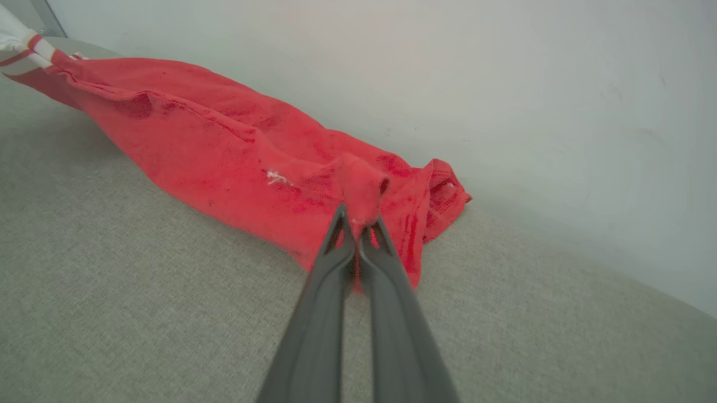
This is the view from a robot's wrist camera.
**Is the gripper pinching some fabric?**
Yes, the gripper is holding a bit of the fabric between its tips.

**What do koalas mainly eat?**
Eucalyptus leaves

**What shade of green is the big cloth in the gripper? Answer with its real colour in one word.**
Red

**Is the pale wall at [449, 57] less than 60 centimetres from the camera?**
Yep

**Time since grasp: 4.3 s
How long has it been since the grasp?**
4.3 seconds

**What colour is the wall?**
The wall is a pale whitish grey.

